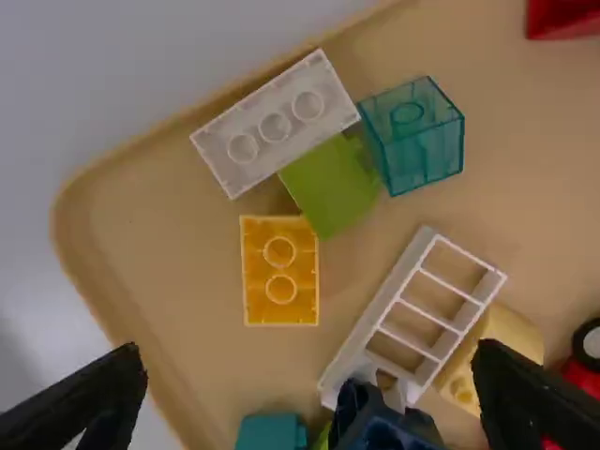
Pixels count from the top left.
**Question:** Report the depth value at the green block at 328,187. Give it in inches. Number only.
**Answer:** 5.6

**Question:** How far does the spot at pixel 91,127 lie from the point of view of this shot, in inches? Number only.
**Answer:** 6.6

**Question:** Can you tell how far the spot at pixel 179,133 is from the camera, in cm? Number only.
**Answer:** 16.7

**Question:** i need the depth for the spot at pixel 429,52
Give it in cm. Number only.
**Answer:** 15.7

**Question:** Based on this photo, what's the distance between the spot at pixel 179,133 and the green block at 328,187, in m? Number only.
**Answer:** 0.076

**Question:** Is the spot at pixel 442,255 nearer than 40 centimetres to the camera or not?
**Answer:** Yes.

